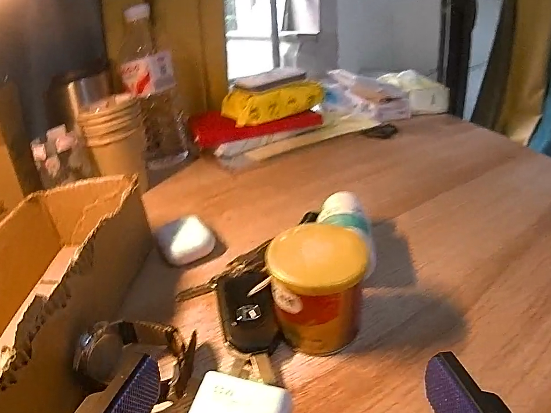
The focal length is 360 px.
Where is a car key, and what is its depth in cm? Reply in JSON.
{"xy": [246, 319], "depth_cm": 22.1}
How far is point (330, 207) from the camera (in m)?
0.28
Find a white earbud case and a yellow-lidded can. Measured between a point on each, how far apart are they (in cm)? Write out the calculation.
White earbud case: pixel (186, 239), depth ≈ 28.6 cm
Yellow-lidded can: pixel (318, 290), depth ≈ 17.9 cm
Difference across the image ≈ 10.5 cm
Depth difference = 28.6 − 17.9 = 10.7 cm
Total distance = √(difference across the image² + depth difference²) = √(10.5² + 10.7²) = 15.0 cm
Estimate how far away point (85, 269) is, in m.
0.19
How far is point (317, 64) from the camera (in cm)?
213.7
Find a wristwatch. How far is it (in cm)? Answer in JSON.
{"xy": [121, 340], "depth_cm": 20.6}
